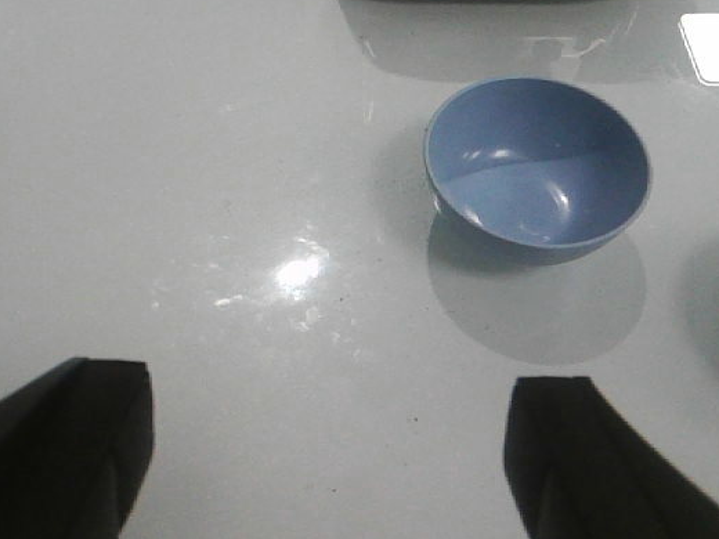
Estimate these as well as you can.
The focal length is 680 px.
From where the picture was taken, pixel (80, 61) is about 51.9 cm away.
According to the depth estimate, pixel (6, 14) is 54.5 cm from the camera.
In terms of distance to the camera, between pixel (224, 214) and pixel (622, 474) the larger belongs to pixel (224, 214).
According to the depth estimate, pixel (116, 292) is 41.4 cm from the camera.
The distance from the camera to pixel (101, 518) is 8.5 cm.
